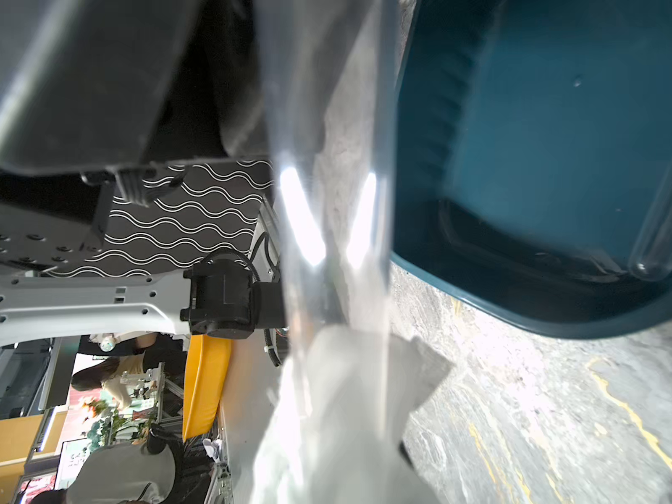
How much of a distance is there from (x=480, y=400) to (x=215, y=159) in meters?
0.21

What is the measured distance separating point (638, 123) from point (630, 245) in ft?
0.18

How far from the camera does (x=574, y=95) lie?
0.15 meters

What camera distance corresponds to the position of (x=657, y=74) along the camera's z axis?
126 mm

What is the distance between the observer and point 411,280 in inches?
9.91

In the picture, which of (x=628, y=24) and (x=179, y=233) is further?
(x=179, y=233)

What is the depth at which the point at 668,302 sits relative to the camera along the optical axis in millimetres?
79

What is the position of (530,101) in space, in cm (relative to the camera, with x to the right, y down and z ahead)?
(12.5, -9.0, 17.3)

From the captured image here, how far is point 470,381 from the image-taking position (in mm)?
196

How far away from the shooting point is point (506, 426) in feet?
0.57

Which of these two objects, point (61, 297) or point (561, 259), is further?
point (61, 297)

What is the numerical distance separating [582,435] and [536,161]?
143 mm

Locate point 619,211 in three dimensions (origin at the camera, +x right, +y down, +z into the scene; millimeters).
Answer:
(142, -19, 134)

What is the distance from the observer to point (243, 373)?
0.65 meters

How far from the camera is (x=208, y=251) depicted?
2.238 feet

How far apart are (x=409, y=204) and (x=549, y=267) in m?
0.10

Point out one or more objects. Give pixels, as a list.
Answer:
- white tissue (350, 415)

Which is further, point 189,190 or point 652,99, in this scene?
point 189,190
